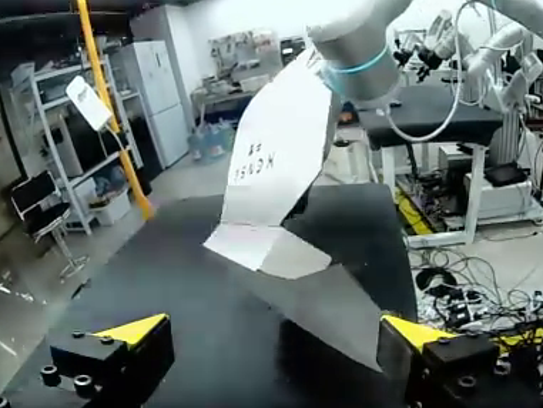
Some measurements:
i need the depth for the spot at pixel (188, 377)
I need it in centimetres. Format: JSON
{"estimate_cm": 35.3}
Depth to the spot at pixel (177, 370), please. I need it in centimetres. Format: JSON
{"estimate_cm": 36.7}
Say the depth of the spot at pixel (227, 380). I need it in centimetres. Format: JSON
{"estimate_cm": 34.2}
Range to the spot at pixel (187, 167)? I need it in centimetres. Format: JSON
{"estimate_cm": 416.0}
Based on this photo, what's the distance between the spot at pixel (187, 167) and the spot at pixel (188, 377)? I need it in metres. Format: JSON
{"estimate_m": 4.030}
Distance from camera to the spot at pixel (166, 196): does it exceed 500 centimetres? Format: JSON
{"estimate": false}
